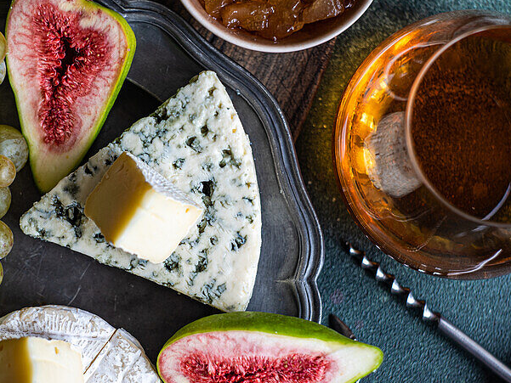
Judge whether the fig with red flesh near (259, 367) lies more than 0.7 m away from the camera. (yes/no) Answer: No
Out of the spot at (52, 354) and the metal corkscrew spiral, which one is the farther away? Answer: The metal corkscrew spiral
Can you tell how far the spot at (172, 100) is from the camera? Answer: Approx. 0.331 m
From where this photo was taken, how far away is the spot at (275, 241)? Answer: Approx. 0.340 m
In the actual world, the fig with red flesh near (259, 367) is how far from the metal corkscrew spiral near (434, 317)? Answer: Approx. 0.080 m
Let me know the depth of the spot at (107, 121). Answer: Approx. 0.343 m
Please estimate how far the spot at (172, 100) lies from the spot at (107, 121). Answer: Approx. 0.029 m
